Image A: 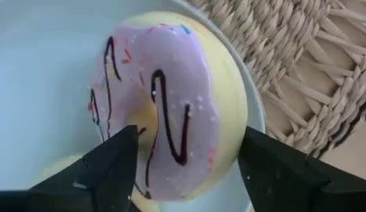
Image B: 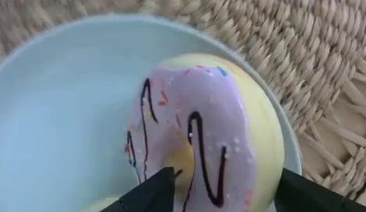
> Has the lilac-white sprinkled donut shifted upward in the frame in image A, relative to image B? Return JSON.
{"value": "yes"}
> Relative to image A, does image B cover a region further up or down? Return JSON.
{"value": "up"}
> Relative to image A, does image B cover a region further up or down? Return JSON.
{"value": "up"}
